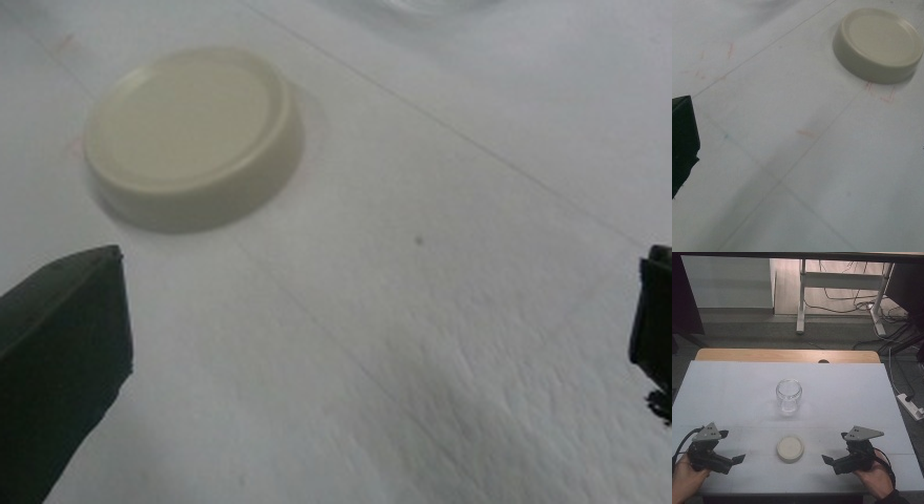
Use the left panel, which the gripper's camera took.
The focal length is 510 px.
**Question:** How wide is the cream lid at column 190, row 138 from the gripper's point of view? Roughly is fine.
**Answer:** The cream lid at column 190, row 138: about 8 cm.

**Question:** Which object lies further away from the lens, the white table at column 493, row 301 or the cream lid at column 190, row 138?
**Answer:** That would be the cream lid.

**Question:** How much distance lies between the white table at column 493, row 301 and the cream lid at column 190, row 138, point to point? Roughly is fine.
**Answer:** About 12 cm.

